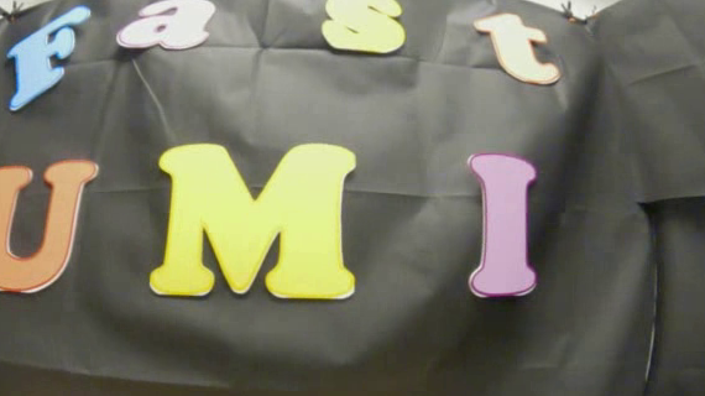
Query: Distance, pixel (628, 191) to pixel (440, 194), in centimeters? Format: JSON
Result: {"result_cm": 57.4}
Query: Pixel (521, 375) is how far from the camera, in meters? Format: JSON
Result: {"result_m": 0.715}
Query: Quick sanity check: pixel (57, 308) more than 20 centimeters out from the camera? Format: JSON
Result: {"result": true}
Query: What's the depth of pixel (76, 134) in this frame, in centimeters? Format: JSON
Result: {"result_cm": 68.6}
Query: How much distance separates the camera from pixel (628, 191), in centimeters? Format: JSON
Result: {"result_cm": 88.2}
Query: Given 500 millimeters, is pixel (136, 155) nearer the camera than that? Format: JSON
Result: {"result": false}
